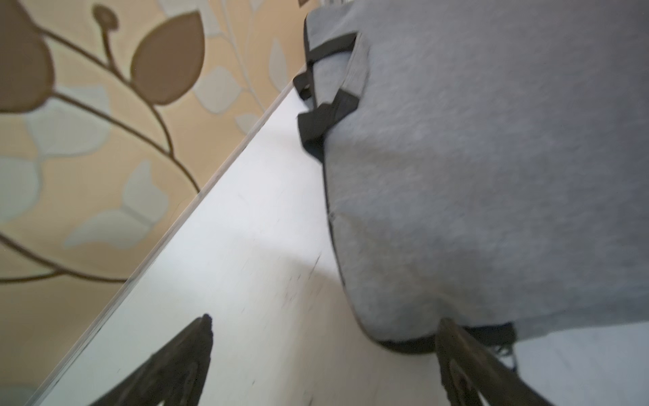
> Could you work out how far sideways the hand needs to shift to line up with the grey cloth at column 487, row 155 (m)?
right by 0.100
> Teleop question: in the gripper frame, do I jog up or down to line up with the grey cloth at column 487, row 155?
up
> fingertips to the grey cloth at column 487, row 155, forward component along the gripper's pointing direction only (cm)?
7.2
